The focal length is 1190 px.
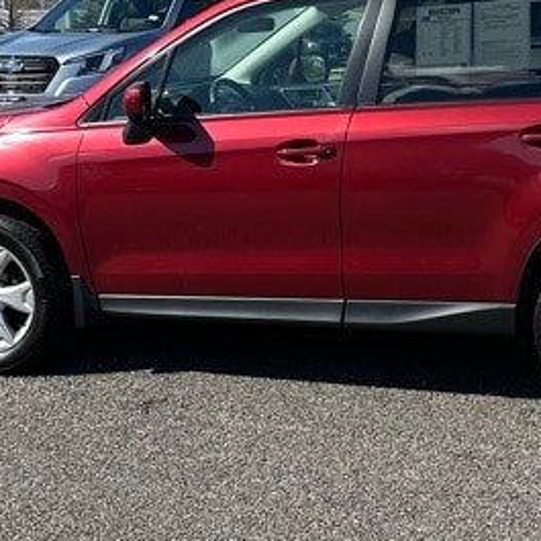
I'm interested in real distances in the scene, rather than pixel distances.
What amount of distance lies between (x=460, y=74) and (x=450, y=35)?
17cm

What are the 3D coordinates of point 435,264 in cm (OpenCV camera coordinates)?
(63, -2, 451)

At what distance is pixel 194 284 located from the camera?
16.1ft

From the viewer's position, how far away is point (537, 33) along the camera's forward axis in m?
4.36

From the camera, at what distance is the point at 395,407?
476 cm

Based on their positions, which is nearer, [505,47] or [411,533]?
[411,533]

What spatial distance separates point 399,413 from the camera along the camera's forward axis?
185 inches

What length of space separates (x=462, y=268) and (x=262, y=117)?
3.25 ft

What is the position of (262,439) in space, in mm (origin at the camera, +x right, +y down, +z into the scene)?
(-23, 617, 4514)

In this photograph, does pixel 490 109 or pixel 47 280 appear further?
pixel 47 280

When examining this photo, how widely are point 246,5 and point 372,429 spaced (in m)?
1.76

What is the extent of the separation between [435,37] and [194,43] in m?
1.02

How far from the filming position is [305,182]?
15.1 feet

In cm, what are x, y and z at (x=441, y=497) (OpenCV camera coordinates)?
(56, 74, 396)

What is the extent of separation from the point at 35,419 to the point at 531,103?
227cm

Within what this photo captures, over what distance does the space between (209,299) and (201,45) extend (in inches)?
40.9

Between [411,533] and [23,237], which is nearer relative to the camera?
[411,533]

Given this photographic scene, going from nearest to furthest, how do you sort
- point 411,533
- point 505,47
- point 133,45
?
1. point 411,533
2. point 505,47
3. point 133,45

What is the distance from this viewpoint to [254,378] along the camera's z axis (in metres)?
5.17

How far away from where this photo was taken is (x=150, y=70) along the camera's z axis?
16.2 feet

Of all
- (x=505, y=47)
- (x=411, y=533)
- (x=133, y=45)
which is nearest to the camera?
(x=411, y=533)

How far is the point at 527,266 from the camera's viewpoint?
439 centimetres

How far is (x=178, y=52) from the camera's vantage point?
4.89 meters
